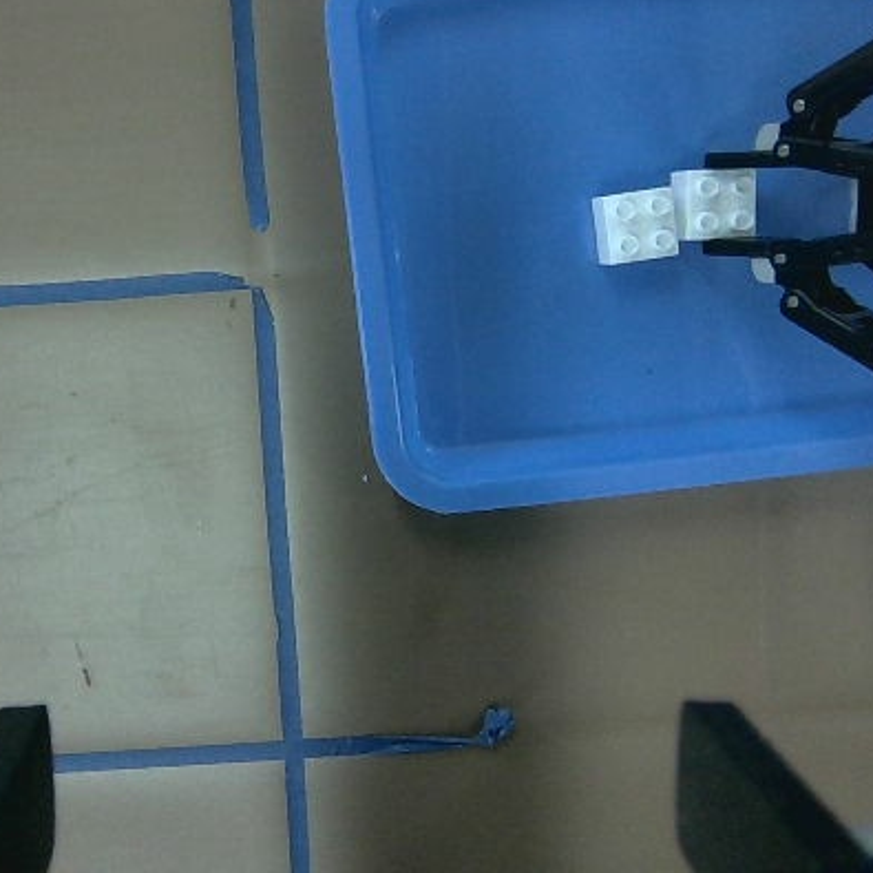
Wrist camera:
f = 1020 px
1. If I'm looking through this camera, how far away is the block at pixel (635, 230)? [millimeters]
Roughly 474 mm.
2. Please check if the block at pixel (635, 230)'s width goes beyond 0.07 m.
no
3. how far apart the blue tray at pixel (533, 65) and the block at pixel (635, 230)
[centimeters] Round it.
Estimated: 9 cm.
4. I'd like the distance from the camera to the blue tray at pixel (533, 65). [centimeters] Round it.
The blue tray at pixel (533, 65) sits about 49 cm away.
